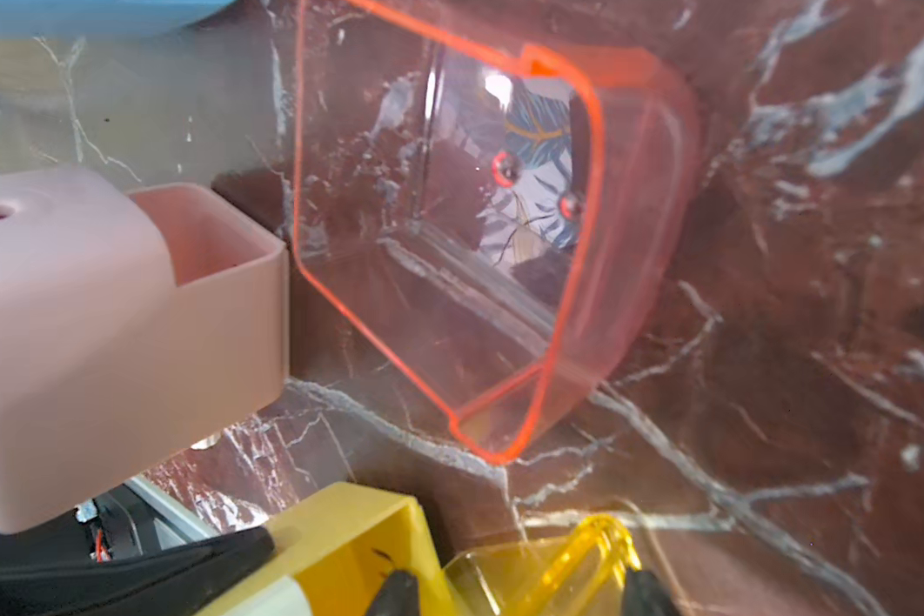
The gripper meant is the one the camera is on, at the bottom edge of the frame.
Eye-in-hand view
Relative to the end effector, the pale pink sharpener @ (75, 315) falls on the left.
The remaining forward travel before the fingers are even with the pale pink sharpener @ (75, 315) is 4.4 cm.
